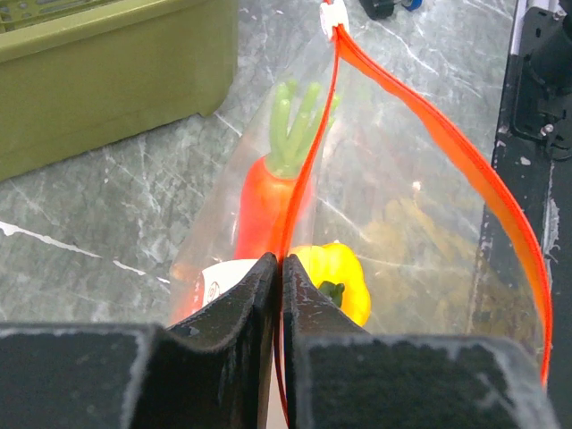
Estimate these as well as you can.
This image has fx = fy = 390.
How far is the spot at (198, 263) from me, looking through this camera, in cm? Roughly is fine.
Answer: 35 centimeters
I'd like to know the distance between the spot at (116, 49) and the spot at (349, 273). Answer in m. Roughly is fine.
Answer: 0.21 meters
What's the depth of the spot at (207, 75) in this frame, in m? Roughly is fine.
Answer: 0.33 meters
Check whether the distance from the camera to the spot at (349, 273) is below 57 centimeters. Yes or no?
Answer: Yes
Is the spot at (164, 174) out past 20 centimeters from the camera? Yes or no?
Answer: Yes
